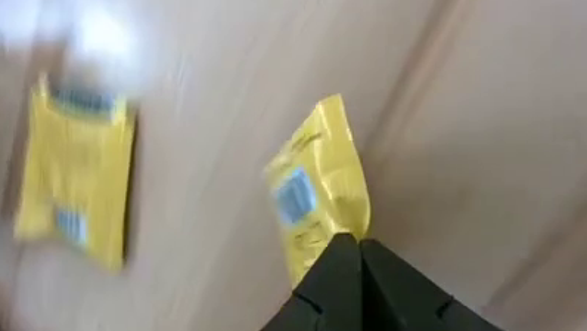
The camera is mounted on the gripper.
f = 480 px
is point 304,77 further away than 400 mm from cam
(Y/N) N.
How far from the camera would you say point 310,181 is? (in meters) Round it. 0.13 m.
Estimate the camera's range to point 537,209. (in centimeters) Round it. 13 cm.
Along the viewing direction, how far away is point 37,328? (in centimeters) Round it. Looks like 27 cm.
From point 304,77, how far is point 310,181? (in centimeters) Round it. About 4 cm, straight-line.
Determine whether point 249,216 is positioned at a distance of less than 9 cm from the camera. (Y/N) N.
